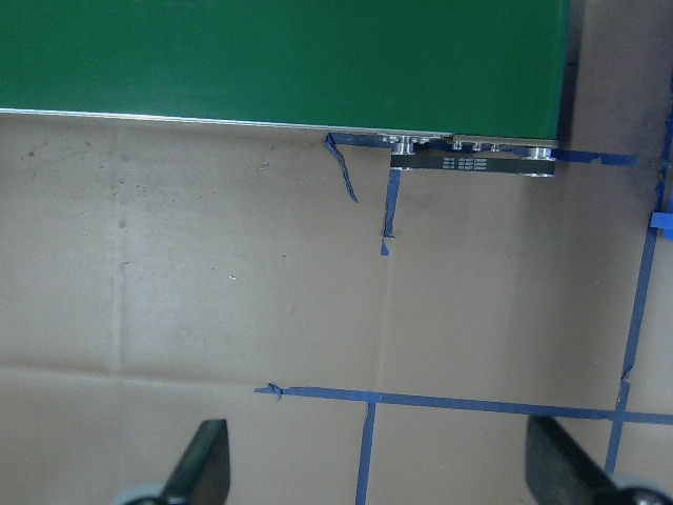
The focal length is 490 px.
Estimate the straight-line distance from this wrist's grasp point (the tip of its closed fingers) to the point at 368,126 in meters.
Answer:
0.254

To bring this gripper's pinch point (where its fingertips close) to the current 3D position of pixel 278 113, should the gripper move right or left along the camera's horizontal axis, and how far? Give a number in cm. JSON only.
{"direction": "left", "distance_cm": 5.7}

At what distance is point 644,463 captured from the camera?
0.474 meters

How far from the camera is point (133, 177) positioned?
1.455ft

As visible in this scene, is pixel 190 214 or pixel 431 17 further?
pixel 190 214

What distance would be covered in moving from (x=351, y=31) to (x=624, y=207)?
0.288 meters

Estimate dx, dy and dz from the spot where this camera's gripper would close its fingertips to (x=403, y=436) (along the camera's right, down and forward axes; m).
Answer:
(0.051, 0.121, 0.315)

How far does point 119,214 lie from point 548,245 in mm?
393

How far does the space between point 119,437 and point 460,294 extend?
36.0 cm

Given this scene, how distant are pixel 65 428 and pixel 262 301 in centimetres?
23.7

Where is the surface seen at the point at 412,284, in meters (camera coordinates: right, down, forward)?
(0.069, 0.030, 0.453)

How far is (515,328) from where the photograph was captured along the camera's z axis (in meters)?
0.457

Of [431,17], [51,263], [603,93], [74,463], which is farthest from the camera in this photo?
[74,463]

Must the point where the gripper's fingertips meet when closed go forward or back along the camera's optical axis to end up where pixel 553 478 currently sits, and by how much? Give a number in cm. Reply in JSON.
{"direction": "back", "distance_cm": 3.4}

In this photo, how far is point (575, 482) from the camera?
0.114 meters

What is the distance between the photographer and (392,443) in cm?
47.6

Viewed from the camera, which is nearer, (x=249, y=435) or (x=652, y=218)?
(x=652, y=218)

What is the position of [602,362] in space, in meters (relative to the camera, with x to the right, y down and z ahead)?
(0.248, 0.104, 0.460)

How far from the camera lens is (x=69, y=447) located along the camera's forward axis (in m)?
0.484

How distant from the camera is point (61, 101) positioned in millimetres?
367

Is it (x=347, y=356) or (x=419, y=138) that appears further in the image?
(x=347, y=356)

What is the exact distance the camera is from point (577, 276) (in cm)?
44.9

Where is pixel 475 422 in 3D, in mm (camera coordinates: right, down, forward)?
(132, 164, 471)

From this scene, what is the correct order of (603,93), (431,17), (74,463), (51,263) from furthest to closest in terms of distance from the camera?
1. (74,463)
2. (51,263)
3. (603,93)
4. (431,17)

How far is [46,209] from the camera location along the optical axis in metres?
0.449

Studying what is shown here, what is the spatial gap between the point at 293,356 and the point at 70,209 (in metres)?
0.246

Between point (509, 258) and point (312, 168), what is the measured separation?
19.7 centimetres
